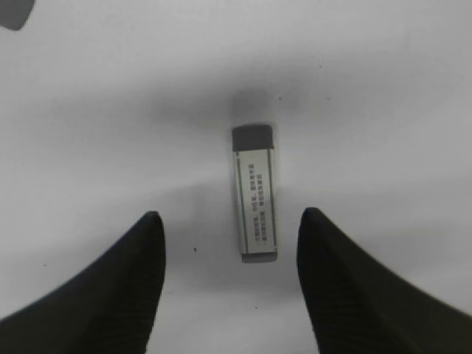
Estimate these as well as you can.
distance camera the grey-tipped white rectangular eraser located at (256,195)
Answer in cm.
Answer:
14.5 centimetres
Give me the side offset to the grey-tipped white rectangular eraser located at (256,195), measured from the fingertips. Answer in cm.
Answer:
Right: 0.9 centimetres
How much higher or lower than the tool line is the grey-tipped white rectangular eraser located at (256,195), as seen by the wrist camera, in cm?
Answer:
Up: 0.2 centimetres
